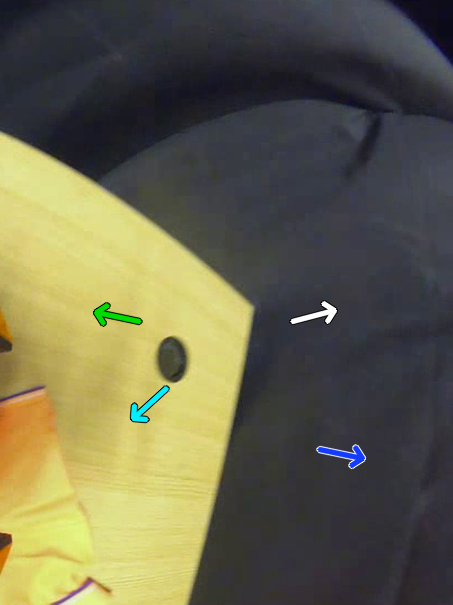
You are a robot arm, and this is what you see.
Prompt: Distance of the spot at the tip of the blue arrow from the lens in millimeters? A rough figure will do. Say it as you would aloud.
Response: Three hundred sixty-one millimetres

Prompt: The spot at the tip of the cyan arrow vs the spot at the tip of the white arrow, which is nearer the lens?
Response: The spot at the tip of the cyan arrow

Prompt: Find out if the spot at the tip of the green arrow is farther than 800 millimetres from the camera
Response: No

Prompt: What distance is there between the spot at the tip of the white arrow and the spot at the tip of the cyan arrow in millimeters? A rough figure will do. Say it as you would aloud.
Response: Three hundred forty-six millimetres

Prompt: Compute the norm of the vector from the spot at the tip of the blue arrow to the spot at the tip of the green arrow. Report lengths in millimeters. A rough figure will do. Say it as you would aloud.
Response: Three hundred seventy-four millimetres

